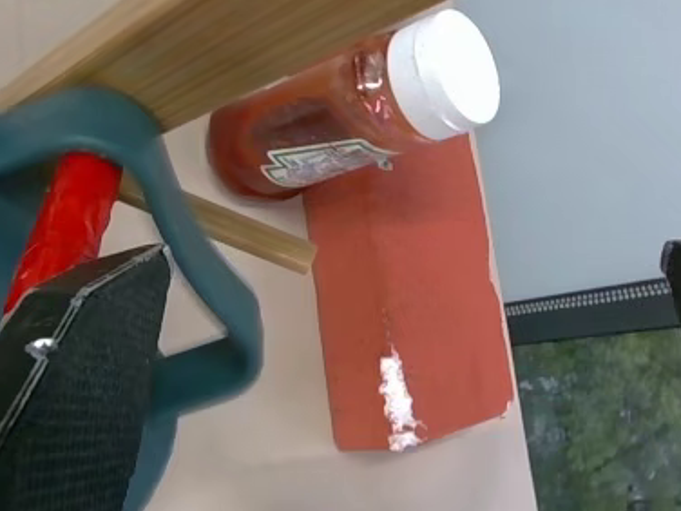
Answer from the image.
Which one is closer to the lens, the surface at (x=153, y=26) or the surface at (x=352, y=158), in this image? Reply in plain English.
Measured from the camera, the closer of the surface at (x=153, y=26) and the surface at (x=352, y=158) is the surface at (x=153, y=26).
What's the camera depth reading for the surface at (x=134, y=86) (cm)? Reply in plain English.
Relative to the camera, the surface at (x=134, y=86) sits at a depth of 13.9 cm.
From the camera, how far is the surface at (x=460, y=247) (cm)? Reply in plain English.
From the lens, the surface at (x=460, y=247) is about 40.2 cm away.
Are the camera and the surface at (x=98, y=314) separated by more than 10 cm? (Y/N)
N.
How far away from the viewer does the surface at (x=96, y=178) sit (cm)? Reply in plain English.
The surface at (x=96, y=178) is at a depth of 11.6 cm.
